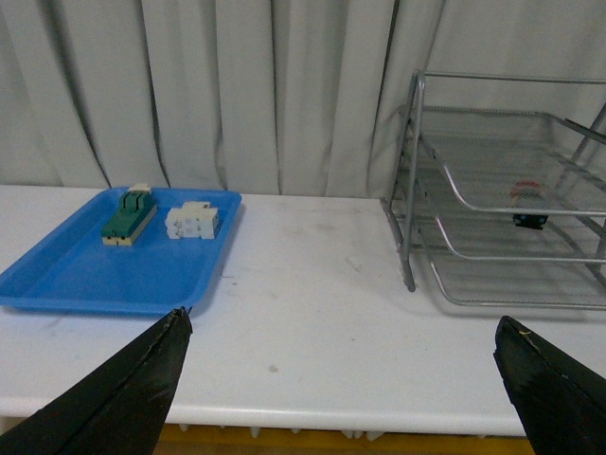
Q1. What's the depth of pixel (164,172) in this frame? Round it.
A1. 75 cm

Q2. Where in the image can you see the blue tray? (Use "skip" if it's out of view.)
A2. (85,280)

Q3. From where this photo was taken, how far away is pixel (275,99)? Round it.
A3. 65 cm

